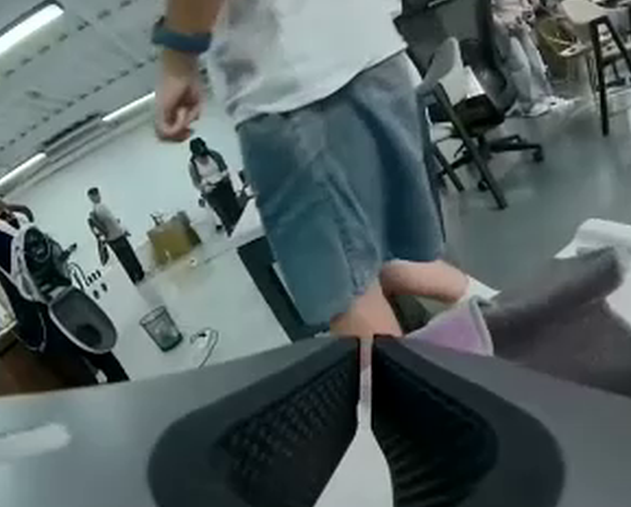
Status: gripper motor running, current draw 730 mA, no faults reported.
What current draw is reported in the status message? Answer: The reported current draw is 730 mA.
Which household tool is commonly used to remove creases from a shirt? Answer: A clothes iron
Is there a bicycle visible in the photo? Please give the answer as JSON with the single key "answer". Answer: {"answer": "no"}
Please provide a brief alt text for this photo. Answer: A tilted view from a gripper shows a person in denim shorts standing in a bright indoor room, with other people in the background.
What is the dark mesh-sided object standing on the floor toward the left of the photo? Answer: It is a wastebasket.
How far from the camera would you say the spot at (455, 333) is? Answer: Approximately 18.9cm.
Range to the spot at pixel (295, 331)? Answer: Approximately 102.2cm.
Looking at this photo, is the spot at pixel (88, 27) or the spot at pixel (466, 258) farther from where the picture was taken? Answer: The spot at pixel (88, 27).
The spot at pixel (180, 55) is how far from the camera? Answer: Approximately 38.3cm.
